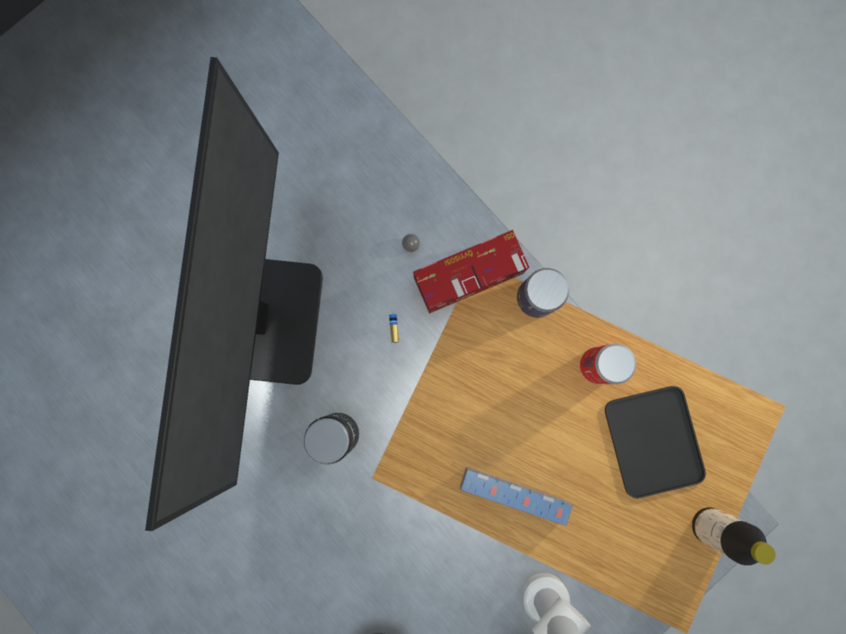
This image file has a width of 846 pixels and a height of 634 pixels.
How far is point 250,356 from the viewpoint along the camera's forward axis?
3.630ft

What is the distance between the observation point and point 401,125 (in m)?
1.272

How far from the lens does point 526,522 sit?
3.943 feet

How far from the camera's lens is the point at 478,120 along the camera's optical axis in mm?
2040

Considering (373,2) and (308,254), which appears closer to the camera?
(308,254)

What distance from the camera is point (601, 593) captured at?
3.909ft

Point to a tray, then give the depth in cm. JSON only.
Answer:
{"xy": [654, 442], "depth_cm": 121.0}

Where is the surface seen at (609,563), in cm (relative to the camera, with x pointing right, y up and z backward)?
(32.5, -43.0, -119.5)

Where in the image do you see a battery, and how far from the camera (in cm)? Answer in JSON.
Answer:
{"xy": [393, 328], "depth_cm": 122.2}

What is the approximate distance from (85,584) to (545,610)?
0.793m

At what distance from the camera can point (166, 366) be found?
4.044ft

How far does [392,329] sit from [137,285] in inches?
18.65

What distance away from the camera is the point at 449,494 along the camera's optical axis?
1.207 m

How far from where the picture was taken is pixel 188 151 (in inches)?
49.97

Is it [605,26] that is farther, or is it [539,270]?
[605,26]

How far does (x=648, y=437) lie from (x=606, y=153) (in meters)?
1.085

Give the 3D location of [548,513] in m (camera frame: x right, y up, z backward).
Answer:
(0.214, -0.333, -1.161)

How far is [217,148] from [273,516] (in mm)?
666
